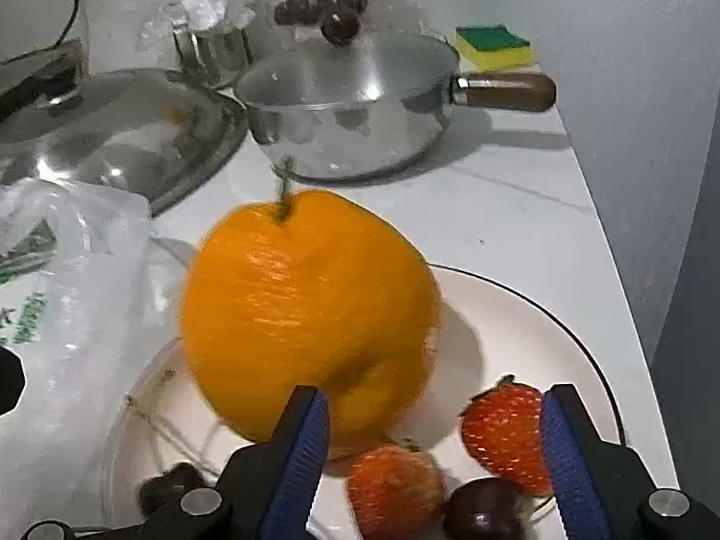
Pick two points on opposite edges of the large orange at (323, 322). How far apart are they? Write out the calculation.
Real size ≈ 8.4 cm
Edge pixels: (184, 295), (434, 344)
Size in the image = sqrt((434 - 184)^2 + (344 - 295)^2) = 255 px
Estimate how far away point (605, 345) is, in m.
0.245
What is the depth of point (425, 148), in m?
0.373
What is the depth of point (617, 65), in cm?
62.9
